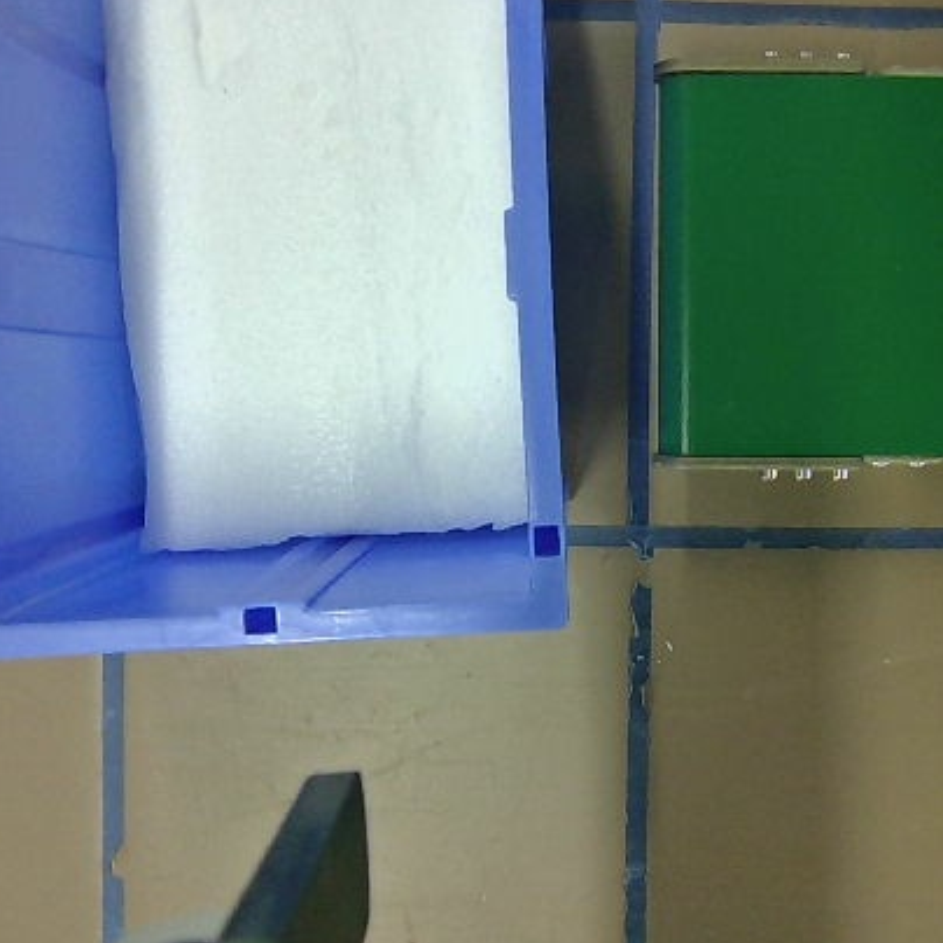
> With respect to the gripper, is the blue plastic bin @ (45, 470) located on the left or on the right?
Left
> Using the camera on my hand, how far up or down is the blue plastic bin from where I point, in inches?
0.3 inches up
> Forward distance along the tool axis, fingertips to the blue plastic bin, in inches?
9.3 inches
